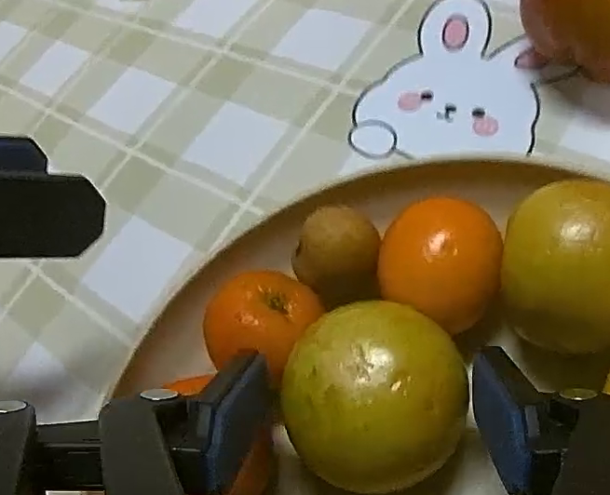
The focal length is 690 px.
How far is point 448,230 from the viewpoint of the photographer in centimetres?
18.3

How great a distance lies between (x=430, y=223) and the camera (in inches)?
7.29

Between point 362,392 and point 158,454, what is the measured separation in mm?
59

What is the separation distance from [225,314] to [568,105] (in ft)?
0.473

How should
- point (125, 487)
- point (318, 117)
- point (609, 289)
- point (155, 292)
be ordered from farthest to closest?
point (318, 117)
point (155, 292)
point (609, 289)
point (125, 487)

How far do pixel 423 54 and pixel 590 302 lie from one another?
145 millimetres

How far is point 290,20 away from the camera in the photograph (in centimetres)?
30.3

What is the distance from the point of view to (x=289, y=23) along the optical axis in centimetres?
30.3

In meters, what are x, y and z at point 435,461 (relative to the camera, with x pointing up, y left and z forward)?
(-0.045, -0.026, 0.140)

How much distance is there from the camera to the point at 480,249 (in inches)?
7.12

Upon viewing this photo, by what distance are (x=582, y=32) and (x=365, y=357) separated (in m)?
0.144

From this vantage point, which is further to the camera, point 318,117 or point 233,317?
point 318,117

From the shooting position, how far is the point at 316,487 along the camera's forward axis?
0.190 meters

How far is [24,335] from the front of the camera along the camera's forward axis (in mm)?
252

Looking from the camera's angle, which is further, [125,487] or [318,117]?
[318,117]

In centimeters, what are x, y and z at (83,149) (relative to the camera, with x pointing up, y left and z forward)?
(4.2, 9.9, 29.6)

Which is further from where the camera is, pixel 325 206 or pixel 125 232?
pixel 125 232

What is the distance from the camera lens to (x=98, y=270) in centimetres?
25.8

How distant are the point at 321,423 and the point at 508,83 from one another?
6.54 inches

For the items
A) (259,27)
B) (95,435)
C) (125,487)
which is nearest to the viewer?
(125,487)

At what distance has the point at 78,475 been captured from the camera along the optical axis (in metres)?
0.093

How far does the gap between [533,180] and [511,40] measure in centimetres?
9.1

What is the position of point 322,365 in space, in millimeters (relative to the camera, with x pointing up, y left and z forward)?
(-24, -3, 140)
